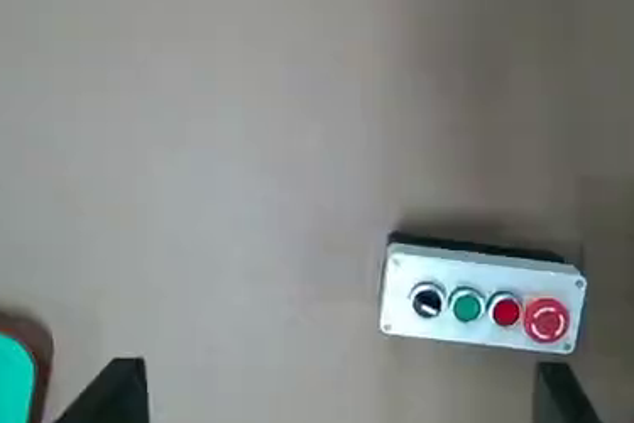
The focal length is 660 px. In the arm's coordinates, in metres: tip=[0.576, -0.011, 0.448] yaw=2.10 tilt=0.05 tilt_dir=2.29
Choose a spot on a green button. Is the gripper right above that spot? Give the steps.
Green button: pixel (465, 300)
Spot straight below the gripper: (355, 156)
Offset right in the picture ≈ 0.091 m
Offset up in the picture ≈ -0.114 m
Picture right, in the arm's axes = (cos(yaw), sin(yaw)) = (cos(2.10), sin(2.10)) = (-0.505, 0.863)
Picture up, in the arm's axes = (-sin(yaw), cos(yaw)) = (-0.863, -0.505)
Move = offset right × picture right + offset up × picture up = 0.091 × (-0.505, 0.863) + (-0.114) × (-0.863, -0.505) = (0.052, 0.136) m
Target = tip + move = (0.576, -0.011) + (0.052, 0.136) = (0.628, 0.125) m
Distance to move = √(0.052² + 0.136²) = 0.146 m
Lined up (within 0.02 m)? 0.146 ≥ 0.02, so no
